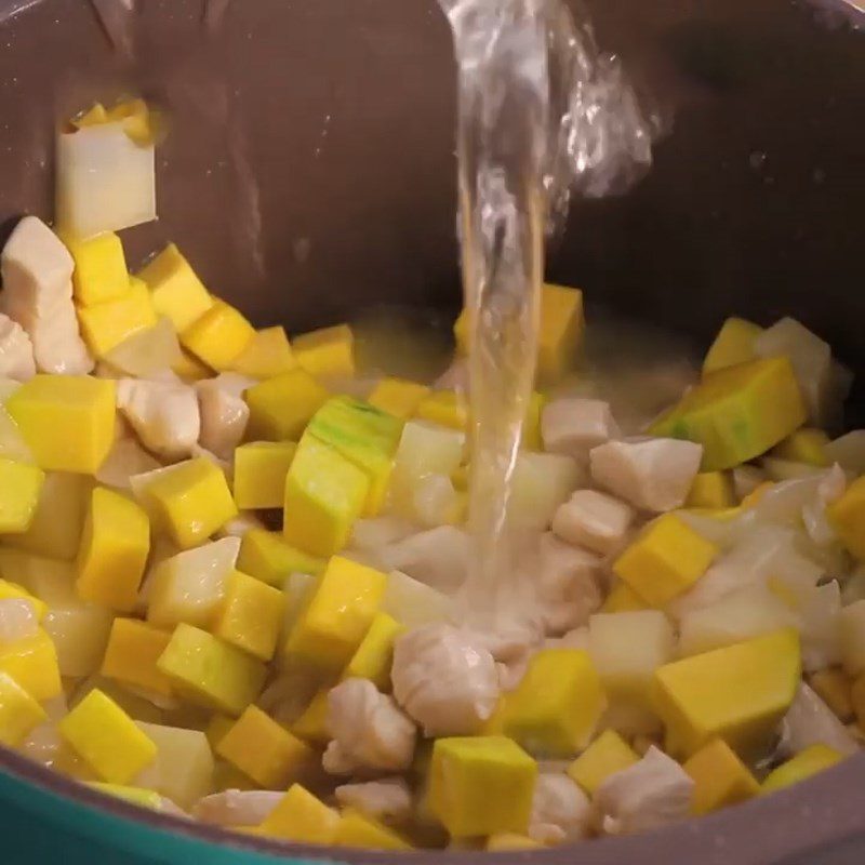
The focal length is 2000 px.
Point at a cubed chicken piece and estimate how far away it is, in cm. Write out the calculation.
Position in the image: (647, 470)
Edges: (591, 466), (695, 474)
Size in pixels = √((695 − 591)² + (474 − 466)²) = 104 px
True size ≈ 2.2 cm
Depth = focal length × true size ÷ size in pixels = 2000 × 2.2 ÷ 104 = 42.3 cm
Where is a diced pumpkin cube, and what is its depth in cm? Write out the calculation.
Position in the image: (737, 412)
Edges: (653, 435), (799, 389)
Size in pixels = √((799 − 653)² + (435 − 389)²) = 153 px
True size ≈ 3.3 cm
Depth = focal length × true size ÷ size in pixels = 2000 × 3.3 ÷ 153 = 43.1 cm
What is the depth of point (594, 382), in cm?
46.3
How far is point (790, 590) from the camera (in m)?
0.394
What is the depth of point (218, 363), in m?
0.450
